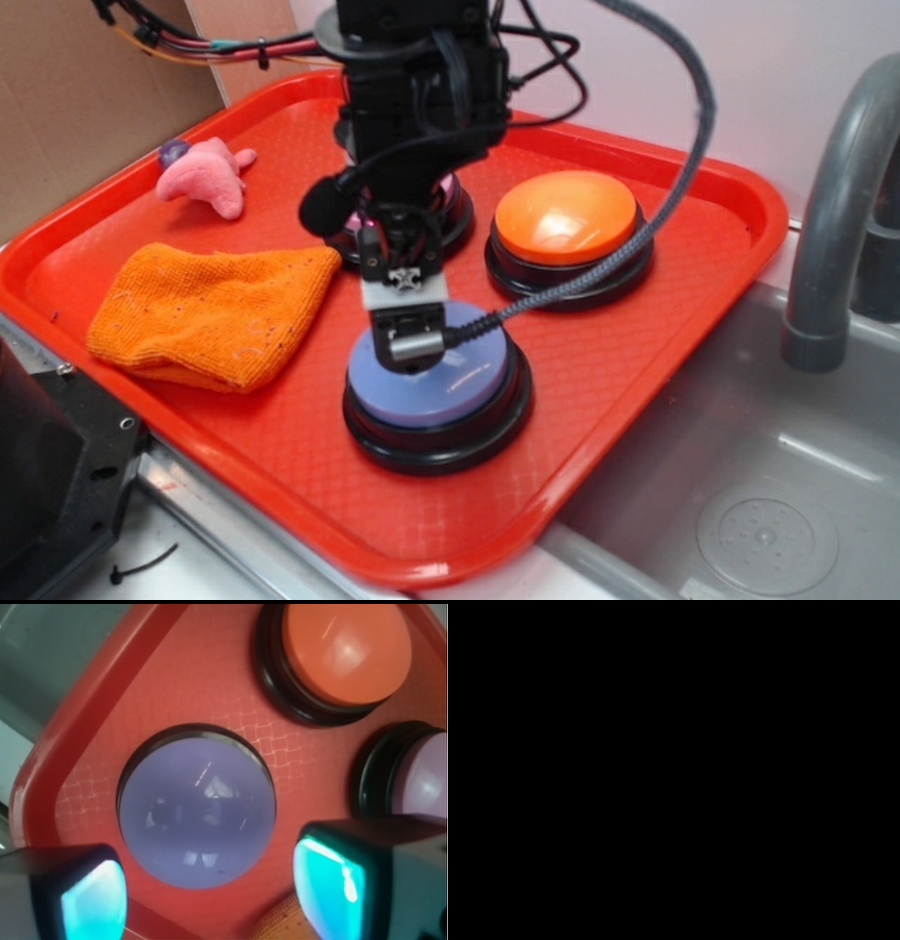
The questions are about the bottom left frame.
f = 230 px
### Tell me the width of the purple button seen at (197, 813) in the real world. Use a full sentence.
From the image, the width of the purple button seen at (197, 813) is estimated at 70 millimeters.

